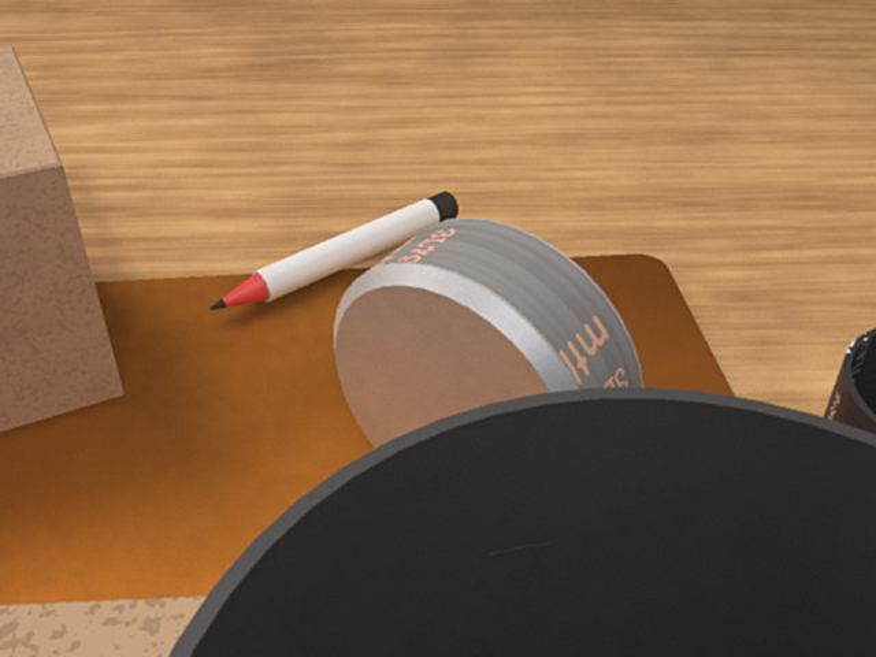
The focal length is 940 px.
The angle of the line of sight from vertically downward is 51°.
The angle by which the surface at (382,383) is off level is 90°.
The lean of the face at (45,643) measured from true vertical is 90°.
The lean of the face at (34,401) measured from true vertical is 0°.
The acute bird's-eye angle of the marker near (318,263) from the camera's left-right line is 40°.
